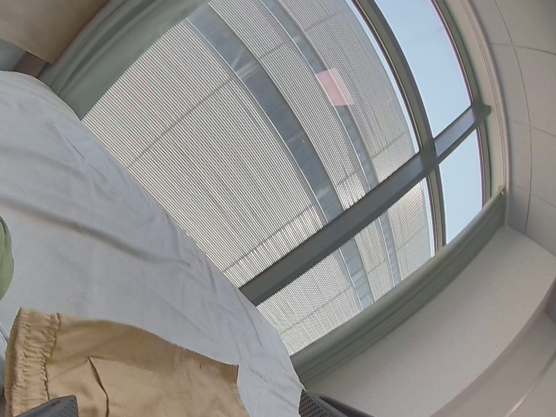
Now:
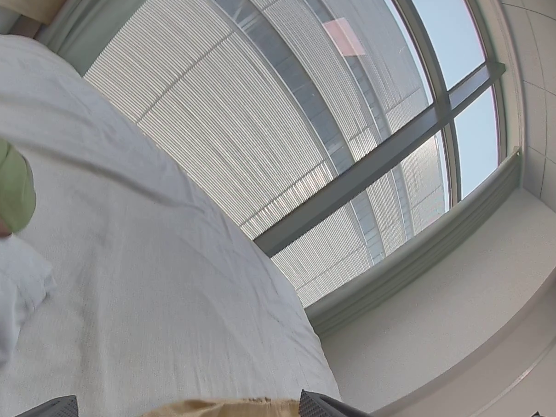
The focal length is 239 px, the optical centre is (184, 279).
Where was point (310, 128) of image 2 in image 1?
[300, 177]
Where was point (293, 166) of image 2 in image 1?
[282, 209]
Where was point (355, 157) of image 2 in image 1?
[343, 203]
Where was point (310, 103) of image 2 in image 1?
[300, 152]
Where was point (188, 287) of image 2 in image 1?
hidden
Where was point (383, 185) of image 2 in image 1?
[370, 230]
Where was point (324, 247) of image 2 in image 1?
[313, 292]
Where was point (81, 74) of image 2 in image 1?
[80, 117]
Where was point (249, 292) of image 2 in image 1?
[232, 346]
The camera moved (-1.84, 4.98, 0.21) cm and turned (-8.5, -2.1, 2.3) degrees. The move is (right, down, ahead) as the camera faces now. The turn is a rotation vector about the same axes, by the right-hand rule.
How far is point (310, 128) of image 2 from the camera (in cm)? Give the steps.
Match in image 1: (300, 177)
Lens distortion: too large to triangulate
Estimated depth ≈ 103.8 cm
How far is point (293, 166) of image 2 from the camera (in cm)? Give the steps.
Match in image 1: (282, 209)
Lens distortion: too large to triangulate
Estimated depth ≈ 117.4 cm
